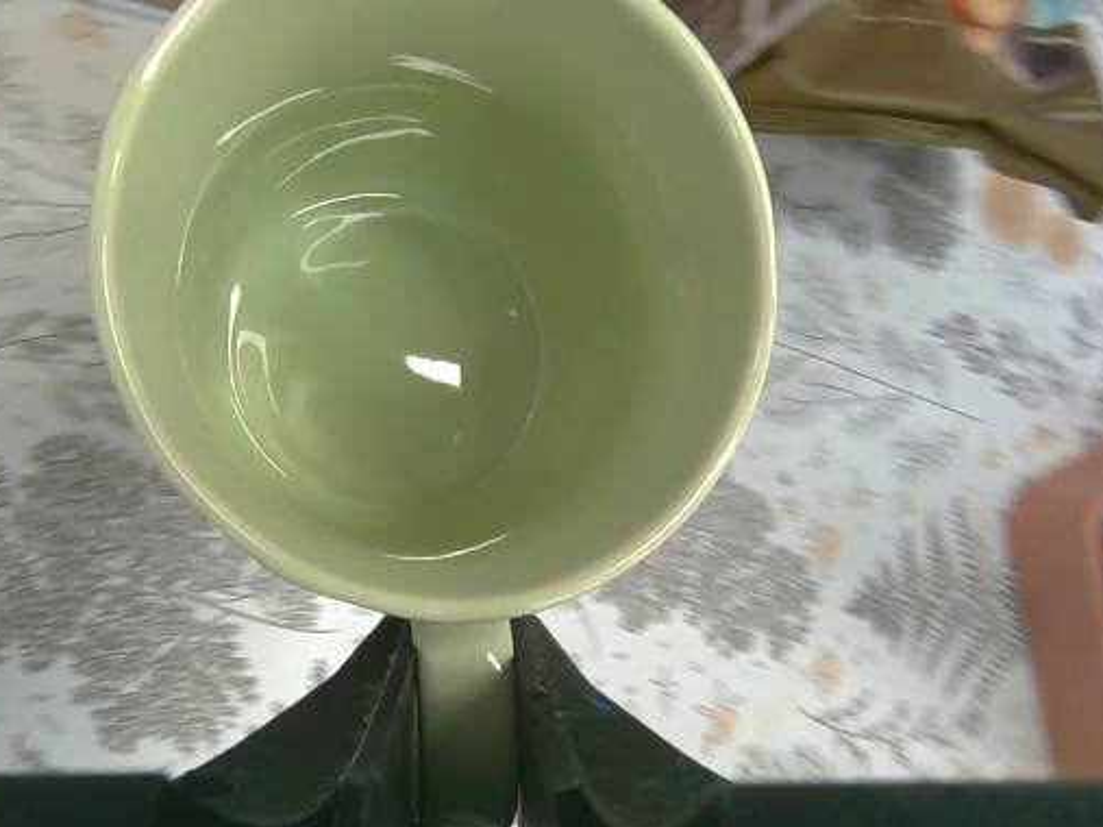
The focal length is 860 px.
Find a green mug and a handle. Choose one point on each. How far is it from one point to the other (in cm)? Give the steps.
Green mug: at (436, 262), depth ≈ 15.3 cm
Handle: at (464, 658), depth ≈ 12.1 cm
Offset in the image plane ≈ 6.6 cm
Depth offset = 15.3 − 12.1 = 3.2 cm
Total distance = √(offset in the image plane² + depth offset²) = √(6.6² + 3.2²) = 7.3 cm
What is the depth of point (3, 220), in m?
0.271
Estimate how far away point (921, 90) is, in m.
0.290
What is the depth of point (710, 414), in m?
0.120
